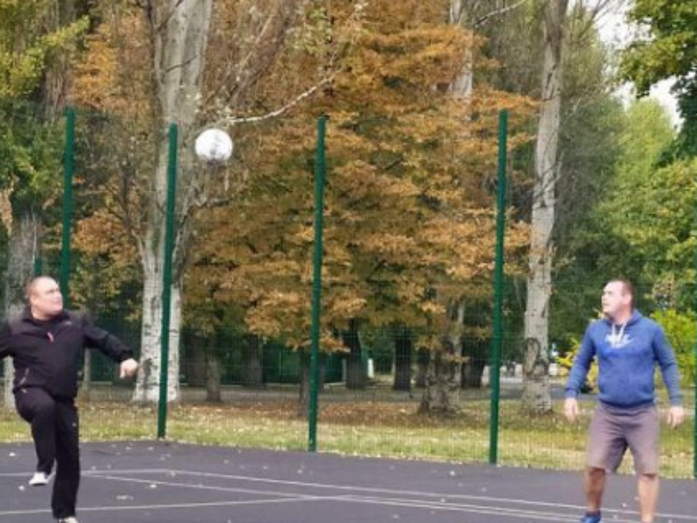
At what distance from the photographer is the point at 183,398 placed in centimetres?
2926

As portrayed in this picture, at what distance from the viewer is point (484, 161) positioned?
1385 inches

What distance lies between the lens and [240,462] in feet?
68.7

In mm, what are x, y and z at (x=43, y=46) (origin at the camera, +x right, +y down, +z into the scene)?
(-5456, -3838, 35026)

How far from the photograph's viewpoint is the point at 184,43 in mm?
32558

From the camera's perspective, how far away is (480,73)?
1721 inches

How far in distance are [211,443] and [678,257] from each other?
7941 millimetres

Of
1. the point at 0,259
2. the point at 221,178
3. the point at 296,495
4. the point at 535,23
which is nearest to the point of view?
the point at 296,495

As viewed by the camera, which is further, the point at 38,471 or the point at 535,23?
the point at 535,23

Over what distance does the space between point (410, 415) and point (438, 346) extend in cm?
186

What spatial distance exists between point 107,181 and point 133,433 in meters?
7.19

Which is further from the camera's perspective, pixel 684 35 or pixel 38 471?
pixel 684 35

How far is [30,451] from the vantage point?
850 inches

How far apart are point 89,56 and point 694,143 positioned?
13.2 m

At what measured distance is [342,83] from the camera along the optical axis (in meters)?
36.8

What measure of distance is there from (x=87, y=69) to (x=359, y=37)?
5.50 m

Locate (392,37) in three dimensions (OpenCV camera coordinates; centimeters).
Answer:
(82, -424, 3715)

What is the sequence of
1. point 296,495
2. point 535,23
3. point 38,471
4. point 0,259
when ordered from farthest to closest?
point 535,23
point 0,259
point 296,495
point 38,471

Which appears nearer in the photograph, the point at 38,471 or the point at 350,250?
the point at 38,471

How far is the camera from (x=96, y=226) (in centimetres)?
3235

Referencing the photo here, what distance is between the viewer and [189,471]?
1959cm

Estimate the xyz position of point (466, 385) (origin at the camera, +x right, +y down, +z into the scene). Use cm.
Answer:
(268, 283, 4506)

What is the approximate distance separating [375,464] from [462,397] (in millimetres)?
20664
